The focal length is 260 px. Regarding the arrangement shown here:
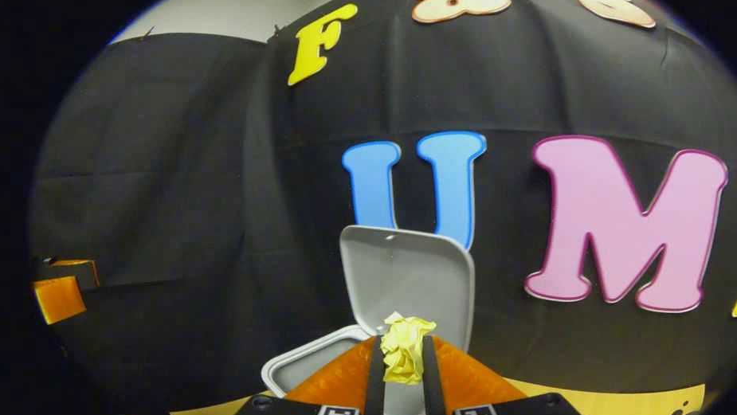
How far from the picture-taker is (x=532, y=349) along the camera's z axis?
0.37 metres

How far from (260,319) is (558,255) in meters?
0.84

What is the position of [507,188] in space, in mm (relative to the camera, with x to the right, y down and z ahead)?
(240, -44, 399)

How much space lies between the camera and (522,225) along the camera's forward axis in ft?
1.26

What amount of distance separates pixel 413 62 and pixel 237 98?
0.62 meters

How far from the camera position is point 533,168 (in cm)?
36.2

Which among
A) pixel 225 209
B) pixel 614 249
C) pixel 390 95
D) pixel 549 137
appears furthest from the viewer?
pixel 225 209

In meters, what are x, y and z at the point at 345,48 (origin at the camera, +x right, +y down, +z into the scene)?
(-0.090, -0.574, 0.656)

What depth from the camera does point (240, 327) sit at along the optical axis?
67.0 centimetres

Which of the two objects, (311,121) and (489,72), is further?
(311,121)

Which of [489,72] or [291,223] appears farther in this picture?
[291,223]

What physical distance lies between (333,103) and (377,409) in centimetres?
77.7

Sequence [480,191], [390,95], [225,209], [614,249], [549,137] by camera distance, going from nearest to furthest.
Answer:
[614,249] < [549,137] < [480,191] < [390,95] < [225,209]

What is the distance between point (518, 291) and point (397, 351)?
397mm

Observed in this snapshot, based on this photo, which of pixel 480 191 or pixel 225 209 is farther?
pixel 225 209

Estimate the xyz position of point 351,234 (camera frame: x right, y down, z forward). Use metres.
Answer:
(-0.022, 0.040, 0.333)

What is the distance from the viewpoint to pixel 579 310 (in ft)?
0.98

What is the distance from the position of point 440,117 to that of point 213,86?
29.67 inches

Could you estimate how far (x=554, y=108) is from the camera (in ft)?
1.07

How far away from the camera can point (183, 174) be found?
2.068 ft

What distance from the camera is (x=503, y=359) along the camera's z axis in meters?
0.42

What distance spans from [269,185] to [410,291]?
703mm

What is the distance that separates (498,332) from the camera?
425mm
